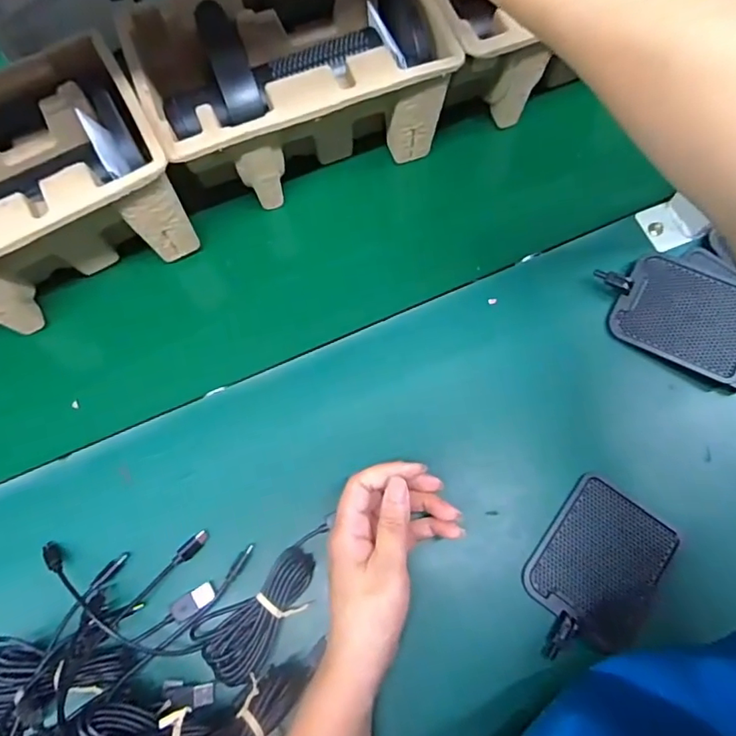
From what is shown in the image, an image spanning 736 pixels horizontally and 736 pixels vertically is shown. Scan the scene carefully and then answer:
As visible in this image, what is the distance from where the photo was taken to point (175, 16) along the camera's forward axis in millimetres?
390

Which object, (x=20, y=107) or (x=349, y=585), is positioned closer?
(x=349, y=585)

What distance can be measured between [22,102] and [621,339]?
48.4 cm

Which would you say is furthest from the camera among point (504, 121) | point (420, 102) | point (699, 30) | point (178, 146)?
point (504, 121)

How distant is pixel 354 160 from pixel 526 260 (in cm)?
18.1

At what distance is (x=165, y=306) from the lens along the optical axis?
0.493m

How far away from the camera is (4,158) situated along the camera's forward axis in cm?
37.8

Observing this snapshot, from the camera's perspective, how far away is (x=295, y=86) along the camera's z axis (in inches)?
14.45

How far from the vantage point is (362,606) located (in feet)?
0.980

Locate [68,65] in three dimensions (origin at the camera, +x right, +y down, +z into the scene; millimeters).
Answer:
(-215, -218, 379)

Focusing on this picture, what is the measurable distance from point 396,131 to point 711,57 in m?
0.257

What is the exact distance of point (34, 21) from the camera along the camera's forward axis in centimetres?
43.7

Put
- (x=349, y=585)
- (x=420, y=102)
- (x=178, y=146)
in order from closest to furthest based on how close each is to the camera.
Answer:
(x=349, y=585), (x=178, y=146), (x=420, y=102)

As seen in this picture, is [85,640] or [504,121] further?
[504,121]

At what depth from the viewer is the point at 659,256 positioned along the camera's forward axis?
16.83 inches

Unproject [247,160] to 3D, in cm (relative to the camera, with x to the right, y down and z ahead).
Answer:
(-9.1, -15.6, 39.6)

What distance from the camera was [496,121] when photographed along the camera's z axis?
18.89 inches

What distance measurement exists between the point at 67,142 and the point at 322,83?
0.627ft

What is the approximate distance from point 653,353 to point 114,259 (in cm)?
43.9

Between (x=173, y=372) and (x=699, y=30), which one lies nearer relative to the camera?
(x=699, y=30)

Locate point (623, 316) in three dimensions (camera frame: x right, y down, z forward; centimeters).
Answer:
(20.2, -4.1, 41.7)

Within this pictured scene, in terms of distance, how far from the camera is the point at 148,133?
0.346 m

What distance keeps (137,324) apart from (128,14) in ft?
0.805
